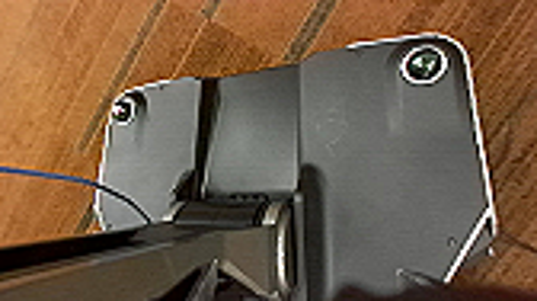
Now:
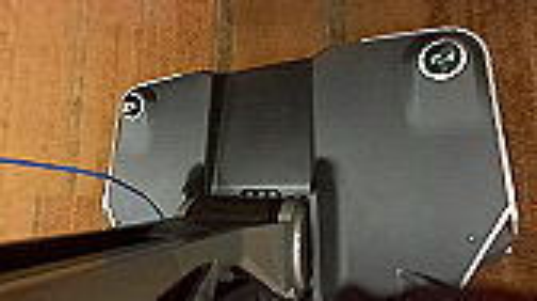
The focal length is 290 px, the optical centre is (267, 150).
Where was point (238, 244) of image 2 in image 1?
[220, 248]
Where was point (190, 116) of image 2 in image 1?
[179, 122]
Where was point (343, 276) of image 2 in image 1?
[329, 279]
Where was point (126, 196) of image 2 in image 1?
[113, 203]
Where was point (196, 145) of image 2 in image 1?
[186, 151]
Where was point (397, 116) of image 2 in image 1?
[381, 121]
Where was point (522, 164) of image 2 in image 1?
[507, 166]
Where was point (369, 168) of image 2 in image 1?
[354, 172]
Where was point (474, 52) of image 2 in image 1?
[455, 59]
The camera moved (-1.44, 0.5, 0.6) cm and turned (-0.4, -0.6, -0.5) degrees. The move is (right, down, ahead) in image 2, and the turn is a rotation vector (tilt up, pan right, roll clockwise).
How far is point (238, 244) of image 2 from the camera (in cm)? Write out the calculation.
Match in image 1: (220, 248)
Lens distortion: small
With the camera's turn undone = (220, 248) rotated by (0.4, 0.6, 0.5) degrees = (222, 245)
Parallax in x = 222 - 238 = -16 px
Pixels from centre = 222 - 267 = -45 px
Depth = (focal length * move right - pixels from centre * move ahead) / parallax = (290 * (-1.44) - (-45) * 0.6) / (-16) = (-417.6 - (-27)) / (-16) = -390.6 / (-16) = 24.4 cm
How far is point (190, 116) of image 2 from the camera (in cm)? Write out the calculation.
Match in image 1: (179, 122)
Lens distortion: small
With the camera's turn undone = (179, 122) rotated by (0.4, 0.6, 0.5) degrees = (183, 119)
Parallax in x = 183 - 190 = -7 px, too small to triangulate
Estimated depth ~ 53.0 cm
